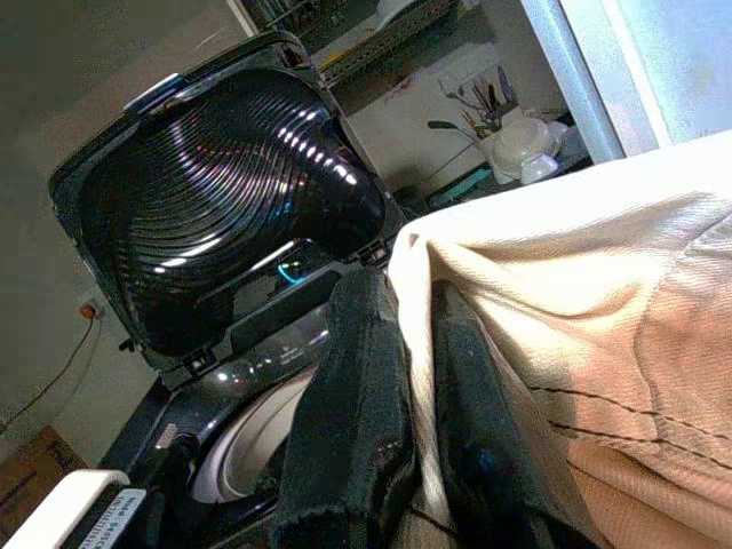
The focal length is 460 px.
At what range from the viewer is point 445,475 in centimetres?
6.2

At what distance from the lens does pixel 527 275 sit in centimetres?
8.7

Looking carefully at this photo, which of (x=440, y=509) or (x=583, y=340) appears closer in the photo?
(x=440, y=509)

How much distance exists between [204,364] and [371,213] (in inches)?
13.91

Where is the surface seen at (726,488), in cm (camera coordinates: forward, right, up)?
(7.9, 6.2, -3.7)

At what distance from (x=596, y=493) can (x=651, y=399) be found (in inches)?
0.80

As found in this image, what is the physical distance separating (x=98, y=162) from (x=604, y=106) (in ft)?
2.441

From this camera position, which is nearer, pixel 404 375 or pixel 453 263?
pixel 404 375

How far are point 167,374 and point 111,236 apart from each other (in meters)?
0.234

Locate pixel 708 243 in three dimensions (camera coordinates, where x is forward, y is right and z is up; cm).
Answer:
(7.8, 5.9, 0.5)

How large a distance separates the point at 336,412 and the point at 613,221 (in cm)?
5.5

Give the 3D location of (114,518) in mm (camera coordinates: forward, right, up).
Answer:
(122, -66, -66)

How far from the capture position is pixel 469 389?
6.4cm

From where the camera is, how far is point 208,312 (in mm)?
733

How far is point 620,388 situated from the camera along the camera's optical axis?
88 mm

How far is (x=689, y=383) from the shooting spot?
0.277 feet

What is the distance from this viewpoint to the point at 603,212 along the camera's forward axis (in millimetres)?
77

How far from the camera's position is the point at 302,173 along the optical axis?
704 mm

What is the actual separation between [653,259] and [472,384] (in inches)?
1.80

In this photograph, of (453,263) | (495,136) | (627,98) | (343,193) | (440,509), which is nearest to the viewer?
(440,509)

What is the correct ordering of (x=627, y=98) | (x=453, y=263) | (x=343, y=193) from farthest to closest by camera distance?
(x=343, y=193)
(x=627, y=98)
(x=453, y=263)

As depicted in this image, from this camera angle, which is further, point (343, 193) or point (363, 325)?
point (343, 193)

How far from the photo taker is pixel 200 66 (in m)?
0.733
